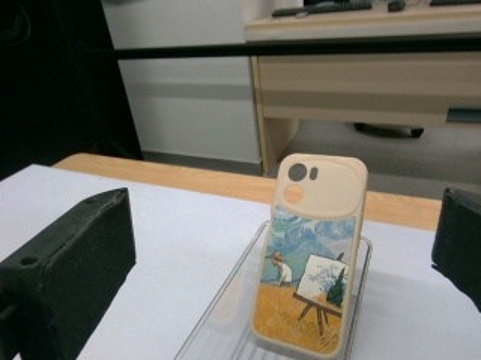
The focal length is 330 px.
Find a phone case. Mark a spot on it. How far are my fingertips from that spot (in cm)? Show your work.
Where the fingertips would meet: pixel (278, 198), depth ≈ 11.2 cm
Phone case: pixel (308, 261), depth ≈ 27.6 cm
Ahead = object depth − fingertip depth = 27.6 − 11.2 = 16.4 cm
Right of the fingertips ≈ 3.8 cm
Down from the fingertips ≈ 6.3 cm
Distance = √(ahead² + right² + down²) = √(16.4² + 3.8² + 6.3²) = 18.0 cm
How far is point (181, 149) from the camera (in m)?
1.888
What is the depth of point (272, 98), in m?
1.529
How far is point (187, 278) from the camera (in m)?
0.356
